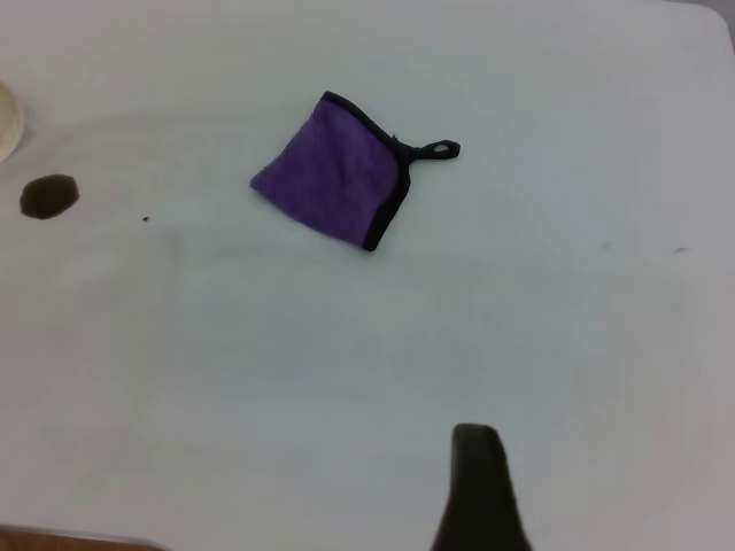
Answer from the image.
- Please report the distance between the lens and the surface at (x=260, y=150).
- The camera is 60 cm from the surface at (x=260, y=150).
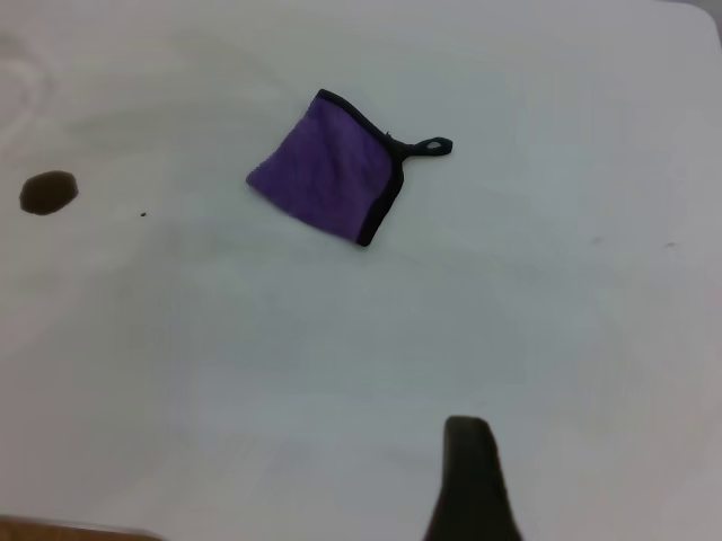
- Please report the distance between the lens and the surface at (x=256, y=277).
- The camera is 54 cm from the surface at (x=256, y=277).
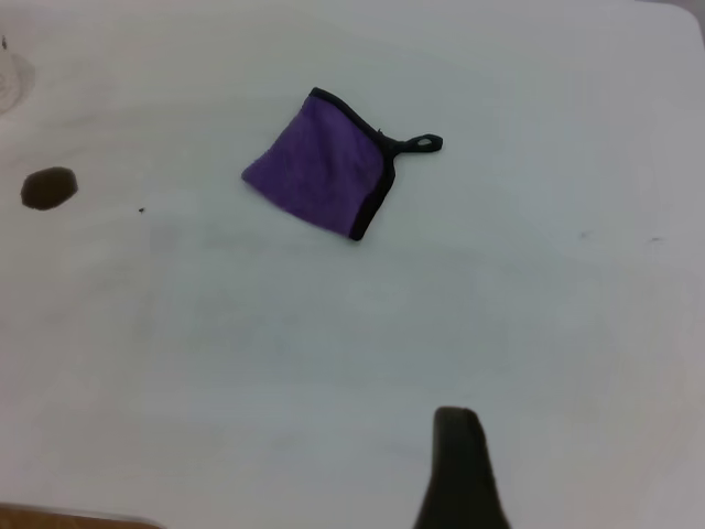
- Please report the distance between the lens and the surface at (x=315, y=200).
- The camera is 57 cm from the surface at (x=315, y=200).
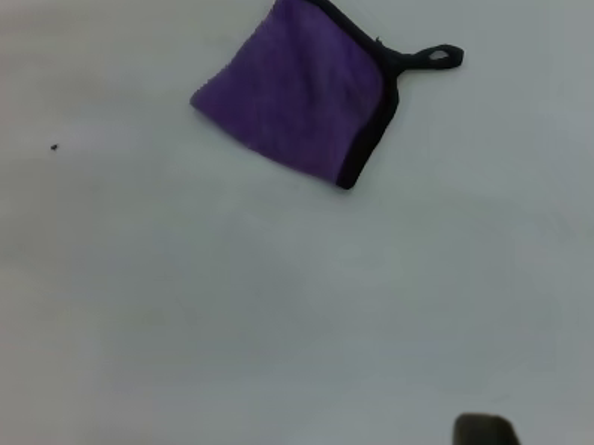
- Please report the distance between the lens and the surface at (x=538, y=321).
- The camera is 51 cm from the surface at (x=538, y=321).
